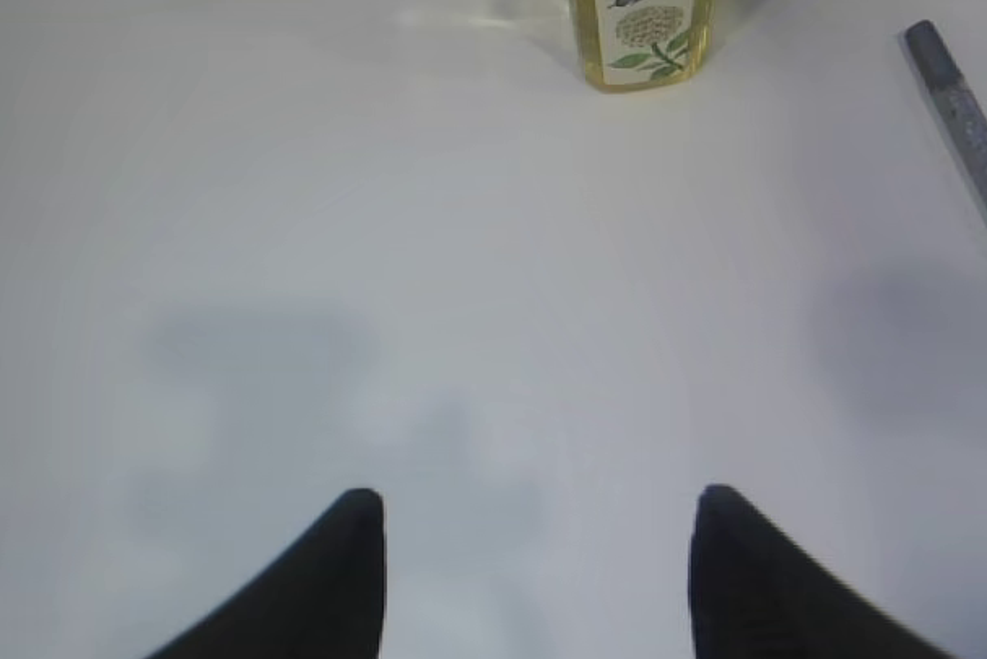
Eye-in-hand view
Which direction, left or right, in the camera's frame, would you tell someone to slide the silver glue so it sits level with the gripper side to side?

left

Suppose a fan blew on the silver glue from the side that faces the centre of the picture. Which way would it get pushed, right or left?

right

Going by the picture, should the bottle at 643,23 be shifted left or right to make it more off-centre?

right

